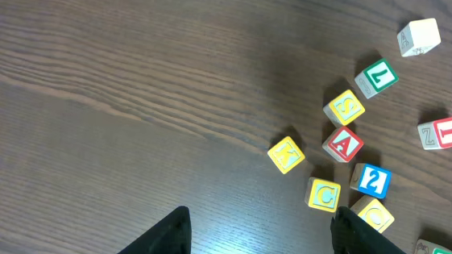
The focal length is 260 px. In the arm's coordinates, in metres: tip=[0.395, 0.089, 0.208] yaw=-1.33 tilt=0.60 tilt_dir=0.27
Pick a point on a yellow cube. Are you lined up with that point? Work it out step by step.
Yellow cube: at (324, 189)
Where the gripper would land if lowered vertically: (260, 184)
Gap right in the image ≈ 0.067 m
Gap up in the image ≈ -0.003 m
Image right, in the arm's axes = (cos(yaw), sin(yaw)) = (cos(-1.33), sin(-1.33)) = (0.238, -0.971)
Image up, in the arm's axes = (-sin(yaw), cos(yaw)) = (0.971, 0.238)
Move = gap right × image right + gap up × image up = 0.067 × (0.238, -0.971) + (-0.003) × (0.971, 0.238) = (0.013, -0.066) m
Goal = tip + move = (0.395, 0.089) + (0.013, -0.066) = (0.408, 0.023) m
Length of the move = √(0.013² + (-0.066)²) = 0.067 m
Lined up (within 0.02 m)? 0.067 ≥ 0.02, so no
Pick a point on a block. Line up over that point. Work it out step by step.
Block: at (419, 39)
Where the gripper would land if lowered vertically: (260, 184)
Gap right in the image ≈ 0.176 m
Gap up in the image ≈ 0.163 m
Image right, in the arm's axes = (cos(yaw), sin(yaw)) = (cos(-1.33), sin(-1.33)) = (0.238, -0.971)
Image up, in the arm's axes = (-sin(yaw), cos(yaw)) = (0.971, 0.238)
Move = gap right × image right + gap up × image up = 0.176 × (0.238, -0.971) + 0.163 × (0.971, 0.238) = (0.200, -0.132) m
Goal = tip + move = (0.395, 0.089) + (0.200, -0.132) = (0.595, -0.043) m
Length of the move = √(0.200² + (-0.132)²) = 0.240 m
Lined up already (within 0.02 m)? 0.240 ≥ 0.02, so no
